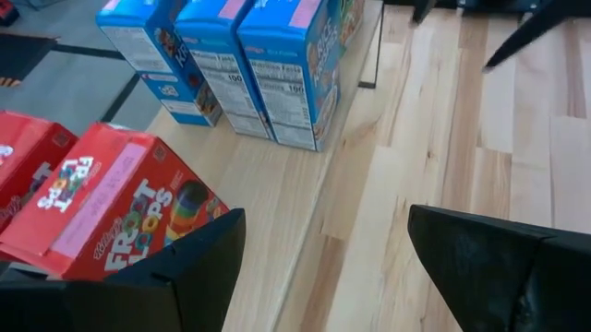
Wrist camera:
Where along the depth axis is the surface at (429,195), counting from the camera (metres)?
0.392 metres
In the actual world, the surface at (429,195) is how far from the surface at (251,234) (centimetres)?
25.8 centimetres
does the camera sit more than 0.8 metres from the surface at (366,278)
no
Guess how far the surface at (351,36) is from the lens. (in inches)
13.2 inches
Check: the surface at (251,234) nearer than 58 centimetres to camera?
yes
